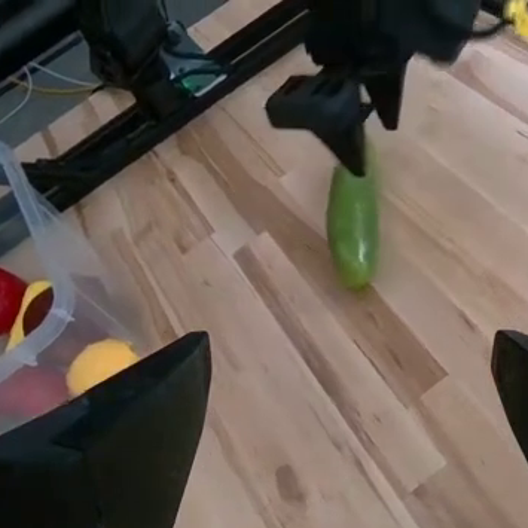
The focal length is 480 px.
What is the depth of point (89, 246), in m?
0.562
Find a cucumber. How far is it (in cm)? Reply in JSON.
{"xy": [350, 231], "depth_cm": 41.8}
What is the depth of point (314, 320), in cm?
43.9
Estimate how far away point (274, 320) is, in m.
0.451
